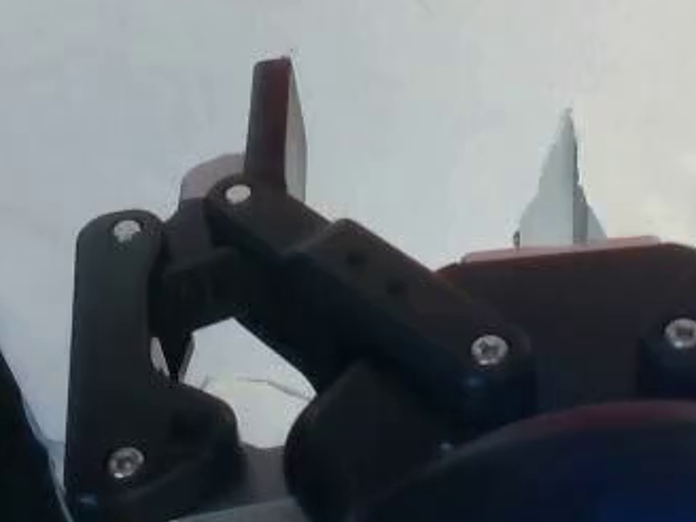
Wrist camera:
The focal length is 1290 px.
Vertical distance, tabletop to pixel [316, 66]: 0.0cm.
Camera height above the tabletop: 51.4cm.
